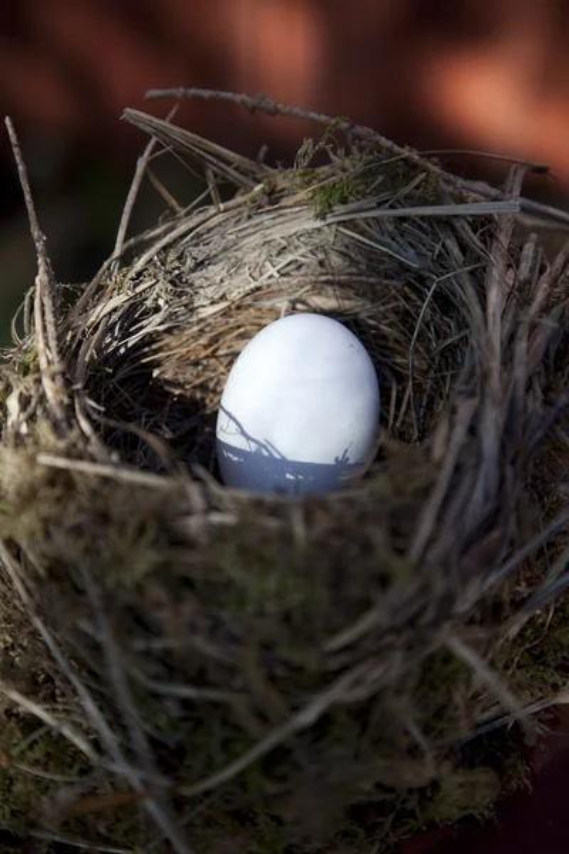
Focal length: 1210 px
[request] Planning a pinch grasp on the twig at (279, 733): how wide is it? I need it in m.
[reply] 0.003
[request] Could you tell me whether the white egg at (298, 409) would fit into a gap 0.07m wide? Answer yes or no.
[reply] Yes
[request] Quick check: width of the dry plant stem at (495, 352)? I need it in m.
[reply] 0.003
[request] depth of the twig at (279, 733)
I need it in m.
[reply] 0.238
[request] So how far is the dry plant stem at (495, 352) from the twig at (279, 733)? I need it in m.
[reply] 0.105
